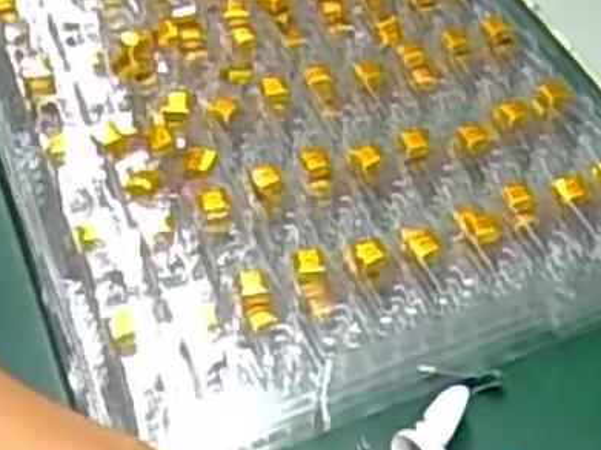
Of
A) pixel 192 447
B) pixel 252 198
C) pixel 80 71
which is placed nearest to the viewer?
pixel 192 447

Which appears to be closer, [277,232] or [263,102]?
[277,232]

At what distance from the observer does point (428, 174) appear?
370mm

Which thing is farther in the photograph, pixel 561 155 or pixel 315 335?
pixel 561 155

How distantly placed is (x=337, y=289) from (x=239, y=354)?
3.4 centimetres

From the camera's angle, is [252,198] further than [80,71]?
No

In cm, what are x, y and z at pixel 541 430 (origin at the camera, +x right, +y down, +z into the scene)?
(6.9, 5.9, 32.7)

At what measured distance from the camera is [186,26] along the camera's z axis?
1.371ft

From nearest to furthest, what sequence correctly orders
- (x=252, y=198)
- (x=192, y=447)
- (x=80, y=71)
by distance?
(x=192, y=447)
(x=252, y=198)
(x=80, y=71)

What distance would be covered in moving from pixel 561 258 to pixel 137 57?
16.1 centimetres

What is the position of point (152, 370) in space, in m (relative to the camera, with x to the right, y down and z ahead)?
(-0.040, 0.040, 0.328)

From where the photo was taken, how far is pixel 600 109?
39.1 cm

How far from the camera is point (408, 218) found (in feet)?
1.18

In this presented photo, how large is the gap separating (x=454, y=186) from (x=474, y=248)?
0.084 ft

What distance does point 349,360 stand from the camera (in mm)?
331

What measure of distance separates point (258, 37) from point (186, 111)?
0.05 m

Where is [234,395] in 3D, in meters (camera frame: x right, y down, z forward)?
(-0.018, 0.047, 0.328)

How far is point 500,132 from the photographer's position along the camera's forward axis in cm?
38.3

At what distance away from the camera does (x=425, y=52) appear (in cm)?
41.4

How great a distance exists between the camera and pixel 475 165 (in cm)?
37.3

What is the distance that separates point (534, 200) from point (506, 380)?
6.0 cm

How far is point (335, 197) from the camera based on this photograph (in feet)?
1.20
